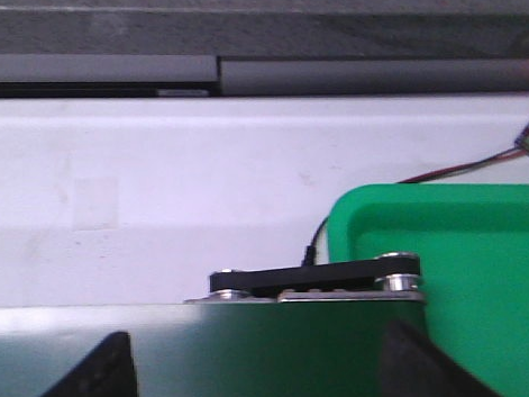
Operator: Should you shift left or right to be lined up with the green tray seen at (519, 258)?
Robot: Right
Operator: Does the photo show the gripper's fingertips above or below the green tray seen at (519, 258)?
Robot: Below
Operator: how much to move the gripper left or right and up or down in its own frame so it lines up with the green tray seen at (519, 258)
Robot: Right 17.5 cm, down 8.6 cm
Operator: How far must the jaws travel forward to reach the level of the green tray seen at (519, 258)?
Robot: 24.6 cm
